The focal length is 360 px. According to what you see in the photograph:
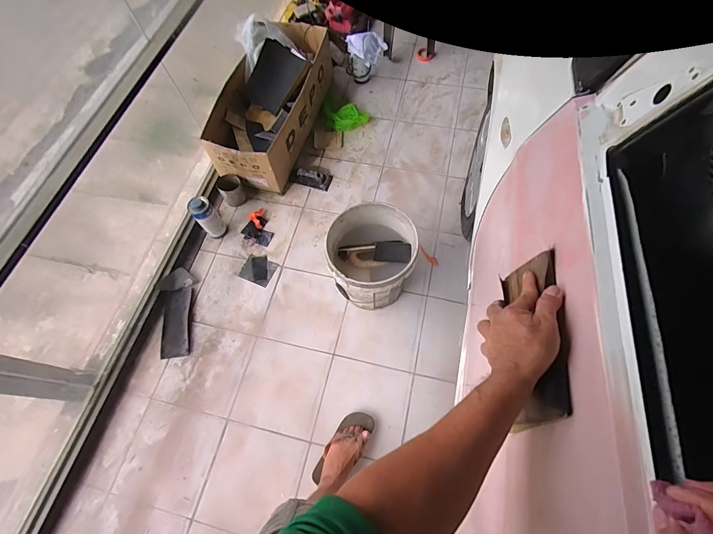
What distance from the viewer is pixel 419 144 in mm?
1792

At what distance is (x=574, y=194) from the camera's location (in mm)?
502

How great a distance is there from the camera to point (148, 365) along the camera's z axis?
1.413m

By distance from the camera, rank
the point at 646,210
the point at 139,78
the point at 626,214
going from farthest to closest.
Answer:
the point at 139,78 > the point at 646,210 > the point at 626,214

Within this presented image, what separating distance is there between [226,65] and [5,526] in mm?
2018

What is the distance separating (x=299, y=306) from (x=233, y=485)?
2.196ft

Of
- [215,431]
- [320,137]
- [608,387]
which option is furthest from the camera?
[320,137]

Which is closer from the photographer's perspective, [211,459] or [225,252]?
[211,459]

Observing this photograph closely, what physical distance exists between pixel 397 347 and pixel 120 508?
1.094m

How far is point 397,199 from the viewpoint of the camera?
5.284 feet

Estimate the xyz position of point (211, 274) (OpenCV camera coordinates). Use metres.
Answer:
(-0.628, 0.034, 1.536)

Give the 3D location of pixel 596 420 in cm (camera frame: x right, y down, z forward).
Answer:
(23.8, 15.2, 35.3)

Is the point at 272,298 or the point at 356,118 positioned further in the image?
the point at 356,118

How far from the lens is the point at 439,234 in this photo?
5.065 ft

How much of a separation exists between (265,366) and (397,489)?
113.6 centimetres

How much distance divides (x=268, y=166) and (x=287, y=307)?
58.1 centimetres

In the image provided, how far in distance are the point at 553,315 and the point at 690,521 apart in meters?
0.205

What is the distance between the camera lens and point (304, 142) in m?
1.739

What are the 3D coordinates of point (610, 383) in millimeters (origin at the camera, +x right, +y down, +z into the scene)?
(254, 117, 357)

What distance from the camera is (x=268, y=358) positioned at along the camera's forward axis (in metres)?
1.363

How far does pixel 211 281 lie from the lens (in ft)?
5.003

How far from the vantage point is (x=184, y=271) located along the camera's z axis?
1.538m

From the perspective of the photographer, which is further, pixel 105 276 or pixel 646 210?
pixel 105 276
